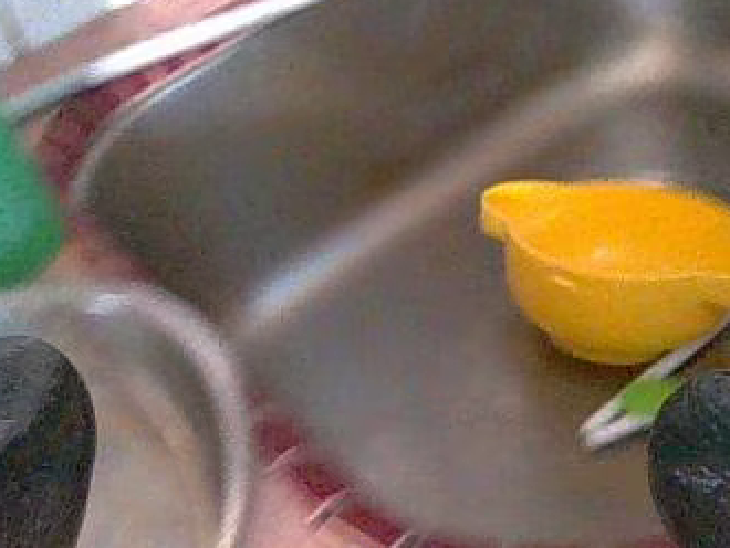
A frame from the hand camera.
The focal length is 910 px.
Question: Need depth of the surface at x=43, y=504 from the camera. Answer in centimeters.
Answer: ~8.1 cm.

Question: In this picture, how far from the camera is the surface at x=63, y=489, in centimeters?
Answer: ~8.7 cm.

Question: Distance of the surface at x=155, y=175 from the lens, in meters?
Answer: ~0.415 m.

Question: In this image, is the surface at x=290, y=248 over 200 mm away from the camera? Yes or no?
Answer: Yes.

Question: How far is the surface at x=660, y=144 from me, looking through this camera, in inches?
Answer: ~20.8 in.

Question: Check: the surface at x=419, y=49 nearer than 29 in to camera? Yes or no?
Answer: Yes.

